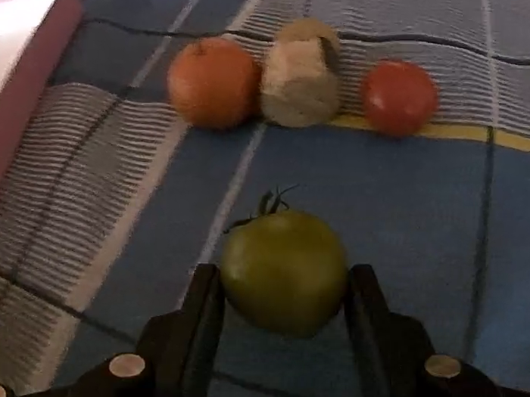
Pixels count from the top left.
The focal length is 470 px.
[request] Am I right that the red tomato at (400, 97) is wider than 1.7 cm? (yes/no)
[reply] Yes
[request] Am I right that the beige chunk at (299, 84) is wider than 1.4 cm? (yes/no)
[reply] Yes
[request] depth of the green tomato at (284, 269)
Answer in centimetres.
[reply] 10.7 cm
[request] How far back from the lens is the red tomato at (400, 97), in centimetres?
[reply] 16.7 cm
